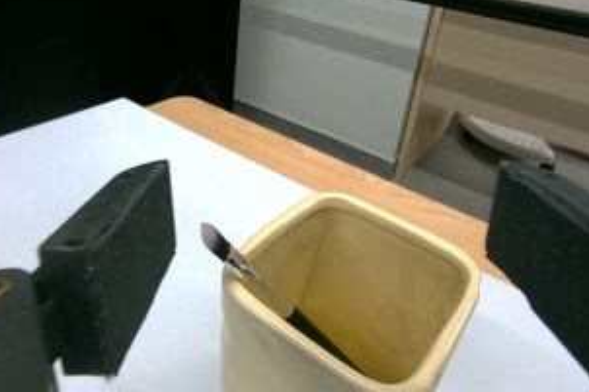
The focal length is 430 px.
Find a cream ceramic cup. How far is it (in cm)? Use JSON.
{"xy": [375, 279], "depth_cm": 20.7}
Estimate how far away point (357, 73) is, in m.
1.47
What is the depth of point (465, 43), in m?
1.25
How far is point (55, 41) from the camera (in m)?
1.11
